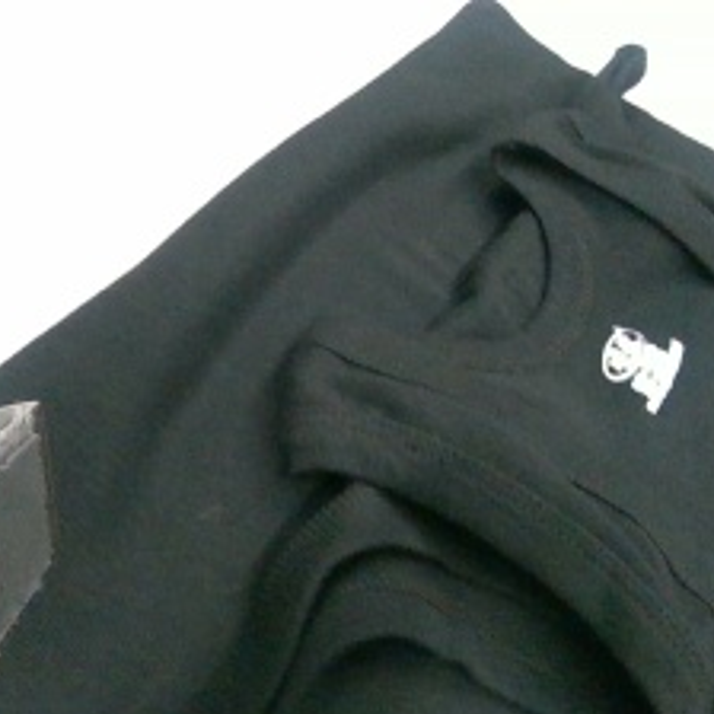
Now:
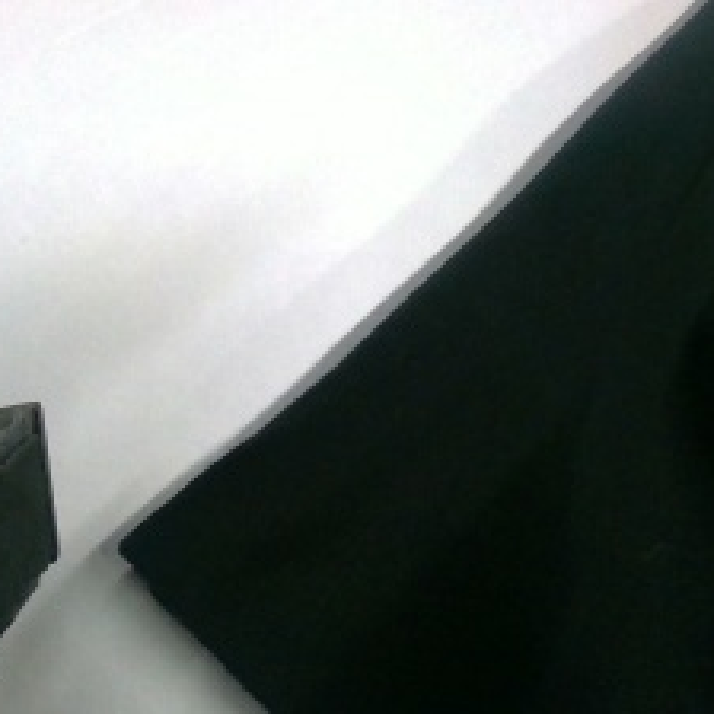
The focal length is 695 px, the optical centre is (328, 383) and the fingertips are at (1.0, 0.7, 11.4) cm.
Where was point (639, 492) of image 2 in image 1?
[208, 469]
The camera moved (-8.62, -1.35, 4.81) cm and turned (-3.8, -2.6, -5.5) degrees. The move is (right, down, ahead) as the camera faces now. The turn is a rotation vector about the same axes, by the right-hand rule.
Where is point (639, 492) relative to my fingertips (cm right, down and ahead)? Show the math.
Same point in image 1: (208, 469)
Lens distortion: small
Without the rotation = (208, 469) rotated by (3.8, 2.6, 5.5) degrees = (235, 412)
Shift in x = 235 - 639 = -404 px
Pixels from centre = 235 - 328 = -93 px
Depth = (focal length × move right - pixels from centre × move ahead) / shift = (695 × (-8.62) - (-93) × 4.81) / (-404) = (-5990.9 - (-447.33)) / (-404) = -5543.57 / (-404) = 13.7 cm
Right of the camera = (x - centre x) × depth / focal length = (639 - 328) × 13.7 / 695 = 6.1 cm
Down from the camera = (y - centre y) × depth / focal length = (492 - 383) × 13.7 / 695 = 2.1 cm
Offset = (right, down, depth) - fingertips = (6.1, 2.1, 13.7) - (1.0, 0.7, 11.4) = (5.1, 1.4, 2.3) cm
Is that point where the fingertips would close? no
